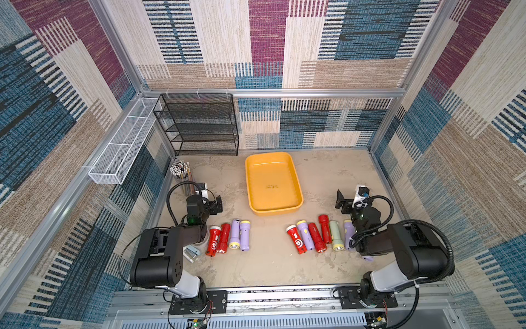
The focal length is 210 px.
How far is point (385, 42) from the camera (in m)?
0.81
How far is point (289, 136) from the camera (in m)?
1.20
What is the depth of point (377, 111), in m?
1.07
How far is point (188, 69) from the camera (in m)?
0.88
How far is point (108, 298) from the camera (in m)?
0.75
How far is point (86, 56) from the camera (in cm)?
66.4
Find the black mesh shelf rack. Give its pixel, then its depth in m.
(196, 124), 1.117 m
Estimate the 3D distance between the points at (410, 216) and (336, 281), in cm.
48.4
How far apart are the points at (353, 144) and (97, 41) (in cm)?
125.9
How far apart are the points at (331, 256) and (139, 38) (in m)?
1.14
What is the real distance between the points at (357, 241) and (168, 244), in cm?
60.0
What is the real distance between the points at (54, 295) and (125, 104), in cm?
67.8
